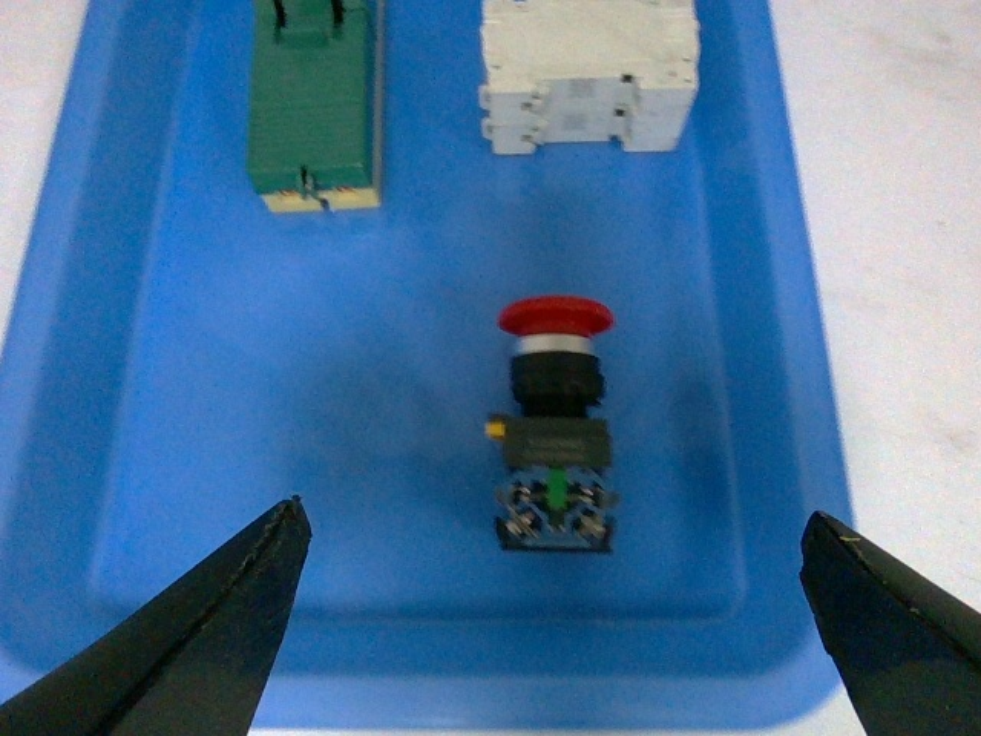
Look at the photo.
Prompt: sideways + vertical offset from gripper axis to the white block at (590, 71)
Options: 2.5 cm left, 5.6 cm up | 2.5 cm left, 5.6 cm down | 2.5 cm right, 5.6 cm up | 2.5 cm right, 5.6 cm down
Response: 2.5 cm right, 5.6 cm up

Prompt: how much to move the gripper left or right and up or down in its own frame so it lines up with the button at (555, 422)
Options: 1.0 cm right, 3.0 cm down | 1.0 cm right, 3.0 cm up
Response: 1.0 cm right, 3.0 cm down

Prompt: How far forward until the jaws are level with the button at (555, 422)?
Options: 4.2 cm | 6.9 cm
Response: 6.9 cm

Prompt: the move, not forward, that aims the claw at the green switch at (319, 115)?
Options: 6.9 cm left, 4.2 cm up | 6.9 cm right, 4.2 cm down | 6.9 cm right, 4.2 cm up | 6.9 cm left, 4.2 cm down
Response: 6.9 cm left, 4.2 cm up

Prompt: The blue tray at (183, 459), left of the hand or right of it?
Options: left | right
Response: left

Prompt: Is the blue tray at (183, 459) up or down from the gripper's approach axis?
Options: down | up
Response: down

